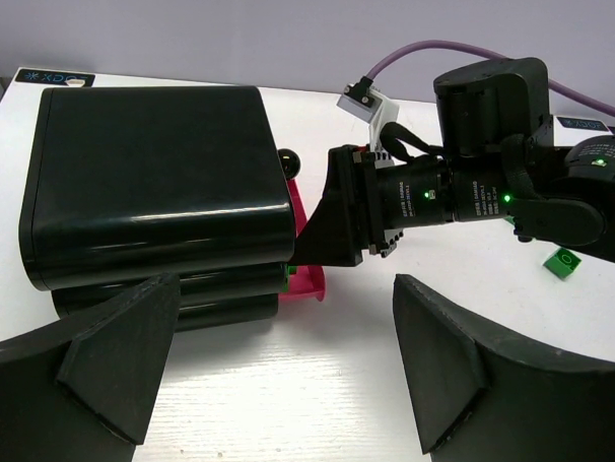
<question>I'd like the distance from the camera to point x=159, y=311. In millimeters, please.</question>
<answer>Around 128 millimeters.</answer>
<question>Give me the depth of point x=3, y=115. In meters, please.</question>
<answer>0.554 meters, roughly.</answer>
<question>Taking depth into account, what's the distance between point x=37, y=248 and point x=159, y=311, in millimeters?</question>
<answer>~196 millimeters</answer>
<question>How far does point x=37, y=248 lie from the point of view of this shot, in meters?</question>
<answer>Point x=37, y=248 sits about 0.266 meters away.</answer>
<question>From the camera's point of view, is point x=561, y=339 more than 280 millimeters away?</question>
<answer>Yes.</answer>
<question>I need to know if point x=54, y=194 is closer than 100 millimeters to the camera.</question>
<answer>No.</answer>
